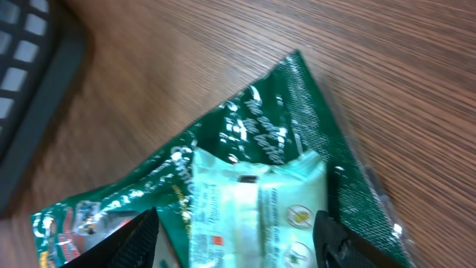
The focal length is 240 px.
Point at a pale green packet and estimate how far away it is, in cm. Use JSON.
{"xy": [258, 202], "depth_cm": 11.2}
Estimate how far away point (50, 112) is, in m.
0.301
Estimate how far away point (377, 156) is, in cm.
12.6
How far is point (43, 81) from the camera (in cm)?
27.0
